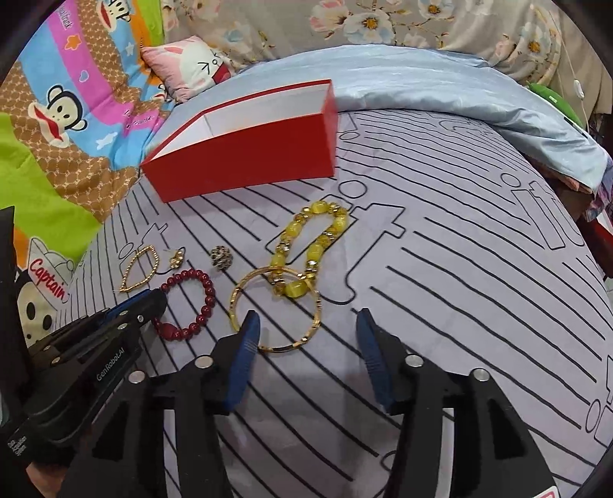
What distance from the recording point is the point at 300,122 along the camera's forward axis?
0.17 m

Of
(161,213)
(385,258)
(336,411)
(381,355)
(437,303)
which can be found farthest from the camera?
(161,213)

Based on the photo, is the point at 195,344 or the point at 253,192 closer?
the point at 195,344

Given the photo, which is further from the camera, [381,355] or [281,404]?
[281,404]

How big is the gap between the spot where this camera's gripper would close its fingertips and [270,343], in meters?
0.03

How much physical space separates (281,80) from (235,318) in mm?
579

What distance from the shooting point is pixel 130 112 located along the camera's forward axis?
441 millimetres

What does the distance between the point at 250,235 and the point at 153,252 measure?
110mm

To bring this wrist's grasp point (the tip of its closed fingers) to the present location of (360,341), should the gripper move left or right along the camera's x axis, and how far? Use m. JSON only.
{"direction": "right", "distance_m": 0.025}

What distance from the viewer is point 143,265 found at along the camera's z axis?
202 millimetres

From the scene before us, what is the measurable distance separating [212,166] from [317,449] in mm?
252

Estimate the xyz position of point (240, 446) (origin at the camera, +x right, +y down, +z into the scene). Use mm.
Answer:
(-37, 105, 97)

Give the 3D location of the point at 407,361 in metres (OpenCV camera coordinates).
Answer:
(0.036, 0.037, 0.075)

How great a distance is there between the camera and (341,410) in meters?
0.10

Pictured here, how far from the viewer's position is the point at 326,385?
11.3cm

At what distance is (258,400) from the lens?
0.11 metres

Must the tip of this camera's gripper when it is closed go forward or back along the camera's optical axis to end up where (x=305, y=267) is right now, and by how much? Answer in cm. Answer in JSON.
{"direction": "forward", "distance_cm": 3.1}

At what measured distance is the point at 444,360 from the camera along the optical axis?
0.343 feet

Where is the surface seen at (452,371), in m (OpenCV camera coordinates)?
(0.078, 0.061, 0.100)

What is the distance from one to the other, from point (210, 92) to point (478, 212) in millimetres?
857

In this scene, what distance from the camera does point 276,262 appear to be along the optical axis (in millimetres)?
166

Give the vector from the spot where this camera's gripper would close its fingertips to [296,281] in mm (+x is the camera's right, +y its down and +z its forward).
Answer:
(-9, -21, 24)

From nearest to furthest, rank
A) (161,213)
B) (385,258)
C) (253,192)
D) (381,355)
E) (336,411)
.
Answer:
(381,355), (336,411), (385,258), (253,192), (161,213)

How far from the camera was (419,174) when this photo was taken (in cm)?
19.8

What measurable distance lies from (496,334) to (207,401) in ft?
0.49

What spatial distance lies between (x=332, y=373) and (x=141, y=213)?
0.32 meters

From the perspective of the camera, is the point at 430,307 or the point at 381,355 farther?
the point at 430,307
